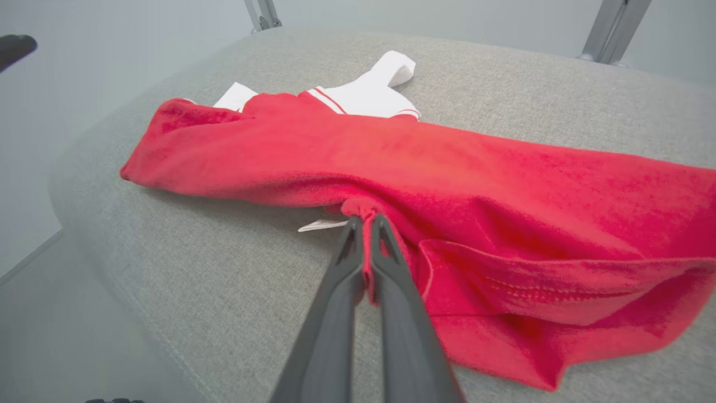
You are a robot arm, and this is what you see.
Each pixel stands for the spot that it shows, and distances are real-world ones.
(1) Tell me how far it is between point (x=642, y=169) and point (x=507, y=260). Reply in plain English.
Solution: As the crow flies, point (x=642, y=169) to point (x=507, y=260) is 11.9 cm.
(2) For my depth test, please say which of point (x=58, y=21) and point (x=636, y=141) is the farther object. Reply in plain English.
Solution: Comparing point (x=58, y=21) with point (x=636, y=141), the object at greater depth is point (x=58, y=21).
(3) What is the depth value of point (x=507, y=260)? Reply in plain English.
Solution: Point (x=507, y=260) sits 12.3 cm from the camera.
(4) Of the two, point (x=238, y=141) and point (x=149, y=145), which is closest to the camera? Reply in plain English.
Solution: In this photo, of point (x=238, y=141) and point (x=149, y=145), the one closer to the camera is point (x=238, y=141).
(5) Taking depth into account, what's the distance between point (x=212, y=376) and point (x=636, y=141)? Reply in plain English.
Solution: distance from point (x=212, y=376) to point (x=636, y=141) is roughly 35.0 cm
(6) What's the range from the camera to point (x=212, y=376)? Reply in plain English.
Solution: Judging by eye, point (x=212, y=376) is 17.2 cm from the camera.
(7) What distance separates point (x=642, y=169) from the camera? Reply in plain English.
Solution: In camera coordinates, point (x=642, y=169) has a depth of 15.9 cm.
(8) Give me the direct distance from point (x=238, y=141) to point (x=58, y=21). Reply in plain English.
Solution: Measured point to point, point (x=238, y=141) and point (x=58, y=21) are 71.6 cm apart.
